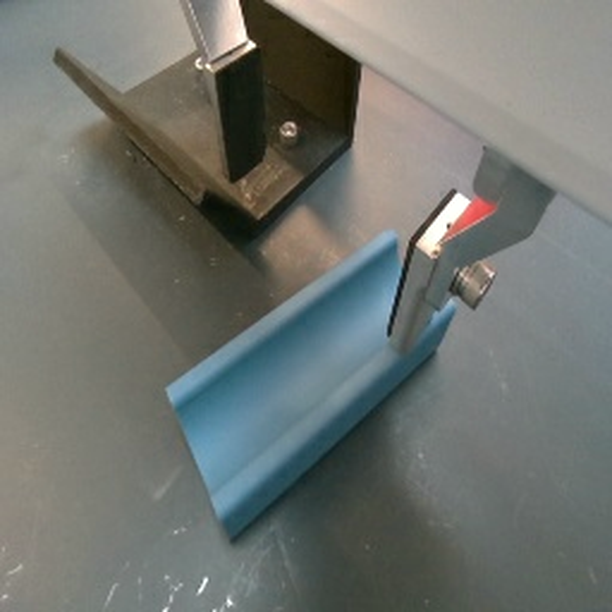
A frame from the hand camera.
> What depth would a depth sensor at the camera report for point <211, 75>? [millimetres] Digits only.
152
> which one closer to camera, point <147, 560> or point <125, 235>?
point <147, 560>
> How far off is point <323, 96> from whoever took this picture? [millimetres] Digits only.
207
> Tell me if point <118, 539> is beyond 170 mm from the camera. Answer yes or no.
No.
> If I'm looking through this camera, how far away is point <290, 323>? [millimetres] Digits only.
136
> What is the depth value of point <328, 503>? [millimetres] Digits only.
129
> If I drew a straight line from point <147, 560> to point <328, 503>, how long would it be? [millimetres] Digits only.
61
